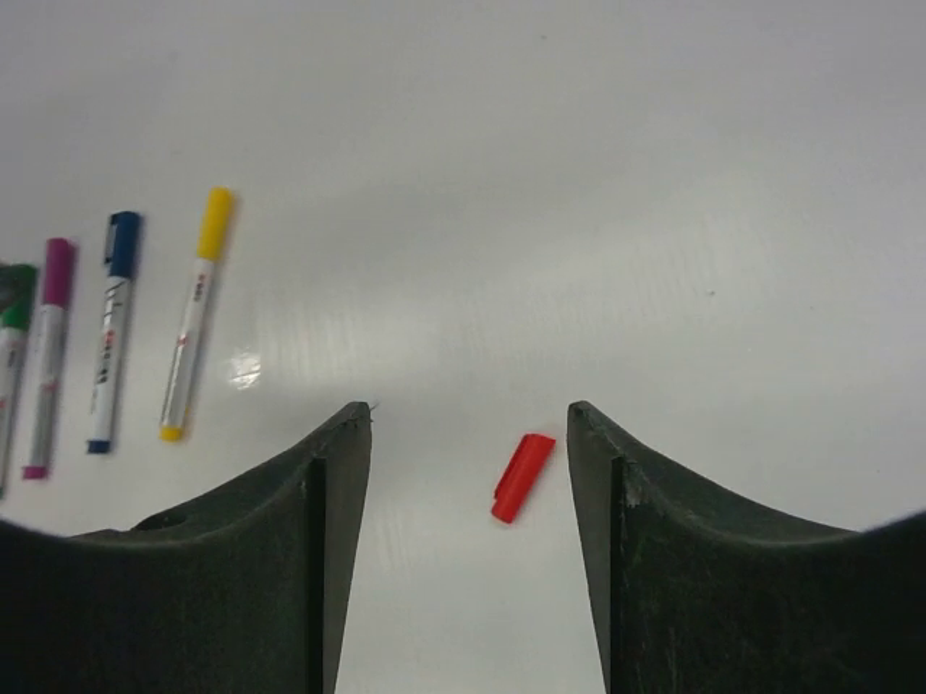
Using the usual image convention with the origin at the top-left corner, which has a greater row index: the yellow cap at (220, 206) or the red cap at (531, 454)?

the red cap

If each half of the frame held a separate inventory, which half's inventory, left or right, would contain the purple-capped pen at (60, 252)?

left

If a scanner read the photo column by column starting from the left, which would it reach first: the yellow cap at (220, 206) or the purple-capped pen at (60, 252)?

the purple-capped pen

Filling the blank in 'the blue-capped pen at (123, 234) is to the ___ of the red cap at (531, 454)', which word makes it true, right or left?

left

Hand placement for shoving the yellow cap at (220, 206) away from the gripper: left or right side of it, from the camera's view?

right

